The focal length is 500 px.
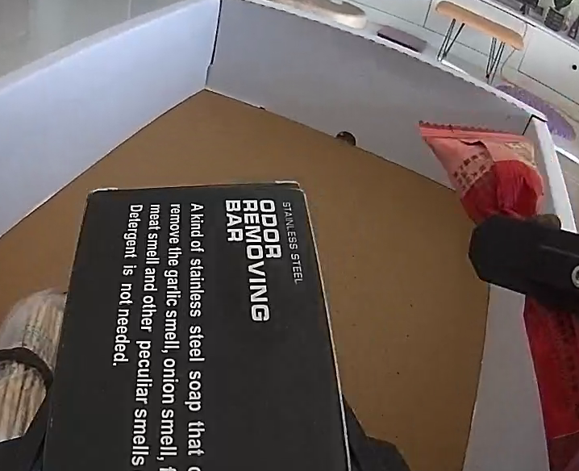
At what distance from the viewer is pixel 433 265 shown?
343 mm

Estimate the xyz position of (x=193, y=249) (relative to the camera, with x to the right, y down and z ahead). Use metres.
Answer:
(-0.022, 0.003, 0.113)

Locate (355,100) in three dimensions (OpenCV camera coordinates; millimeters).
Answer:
(60, -116, 419)

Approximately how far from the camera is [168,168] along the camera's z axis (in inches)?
13.75

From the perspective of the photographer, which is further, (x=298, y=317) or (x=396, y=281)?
(x=396, y=281)

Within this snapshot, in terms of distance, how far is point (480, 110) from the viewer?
0.383m

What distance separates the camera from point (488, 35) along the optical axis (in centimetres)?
246.6

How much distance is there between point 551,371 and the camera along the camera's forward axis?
0.120 m

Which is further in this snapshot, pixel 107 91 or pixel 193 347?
pixel 107 91

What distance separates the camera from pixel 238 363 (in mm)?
96

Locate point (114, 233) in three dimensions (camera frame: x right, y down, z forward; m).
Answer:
(-0.042, -0.001, 0.114)

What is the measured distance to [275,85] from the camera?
17.13 inches

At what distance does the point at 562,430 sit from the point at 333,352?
0.245 feet

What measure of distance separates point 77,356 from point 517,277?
0.345 ft

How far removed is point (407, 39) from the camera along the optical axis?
102.24 inches

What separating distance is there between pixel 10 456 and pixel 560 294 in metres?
0.125

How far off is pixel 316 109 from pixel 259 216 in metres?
0.332

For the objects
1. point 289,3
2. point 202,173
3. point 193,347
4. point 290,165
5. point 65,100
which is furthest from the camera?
point 289,3

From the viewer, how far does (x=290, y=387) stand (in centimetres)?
9.4

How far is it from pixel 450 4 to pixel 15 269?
273.4 centimetres

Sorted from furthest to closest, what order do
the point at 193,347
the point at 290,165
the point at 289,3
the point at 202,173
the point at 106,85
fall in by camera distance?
the point at 289,3 > the point at 290,165 > the point at 202,173 > the point at 106,85 > the point at 193,347

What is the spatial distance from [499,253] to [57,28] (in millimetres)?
2321

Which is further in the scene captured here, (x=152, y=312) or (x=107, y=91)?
(x=107, y=91)
